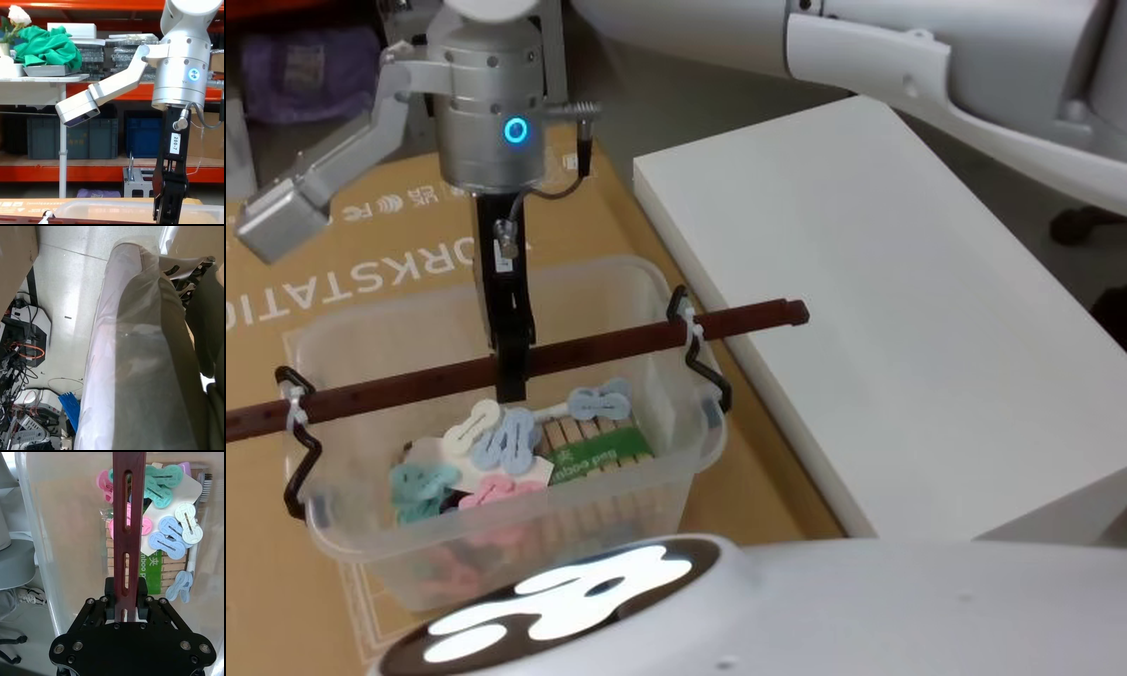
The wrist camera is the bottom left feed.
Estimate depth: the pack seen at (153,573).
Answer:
27.7 cm
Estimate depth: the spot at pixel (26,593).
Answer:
116.4 cm
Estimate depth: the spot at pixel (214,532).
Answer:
26.6 cm
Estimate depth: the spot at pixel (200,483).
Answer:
22.2 cm
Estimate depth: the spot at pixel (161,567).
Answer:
27.2 cm
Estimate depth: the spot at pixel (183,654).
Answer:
10.2 cm
